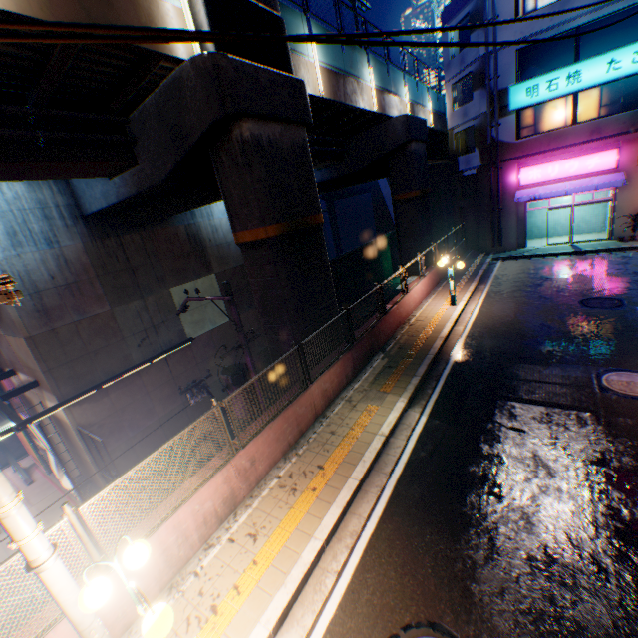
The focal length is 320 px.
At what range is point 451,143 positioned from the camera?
2338 centimetres

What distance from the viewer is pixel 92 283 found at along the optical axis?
13.9 metres

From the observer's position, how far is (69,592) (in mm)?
3557

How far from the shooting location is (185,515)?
18.0 feet

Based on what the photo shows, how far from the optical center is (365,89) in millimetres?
15461

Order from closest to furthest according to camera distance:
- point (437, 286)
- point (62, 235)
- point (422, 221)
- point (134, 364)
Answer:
point (62, 235), point (134, 364), point (437, 286), point (422, 221)

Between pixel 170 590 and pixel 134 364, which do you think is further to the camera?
pixel 134 364

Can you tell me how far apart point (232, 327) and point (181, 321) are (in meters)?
3.49

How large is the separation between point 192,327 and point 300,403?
39.5ft

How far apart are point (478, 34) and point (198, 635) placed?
90.9ft

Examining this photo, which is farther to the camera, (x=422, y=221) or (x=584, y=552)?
(x=422, y=221)

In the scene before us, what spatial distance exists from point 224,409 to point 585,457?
10.0 meters

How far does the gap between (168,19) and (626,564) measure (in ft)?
43.9

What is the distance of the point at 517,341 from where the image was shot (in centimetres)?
1075

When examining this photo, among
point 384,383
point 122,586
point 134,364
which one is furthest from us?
point 134,364

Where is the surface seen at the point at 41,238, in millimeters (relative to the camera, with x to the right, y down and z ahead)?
(-10879, -3145, 12500)

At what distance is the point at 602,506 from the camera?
5.23 metres

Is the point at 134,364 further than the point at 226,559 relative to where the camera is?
Yes

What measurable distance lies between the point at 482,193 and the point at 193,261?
19.2 meters

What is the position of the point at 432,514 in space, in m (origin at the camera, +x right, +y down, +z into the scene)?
(2.02, 3.50, 5.70)

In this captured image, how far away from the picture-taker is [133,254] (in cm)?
1527

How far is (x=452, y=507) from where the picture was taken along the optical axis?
5746mm

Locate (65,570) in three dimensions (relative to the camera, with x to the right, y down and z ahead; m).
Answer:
(-2.83, 2.80, 3.55)
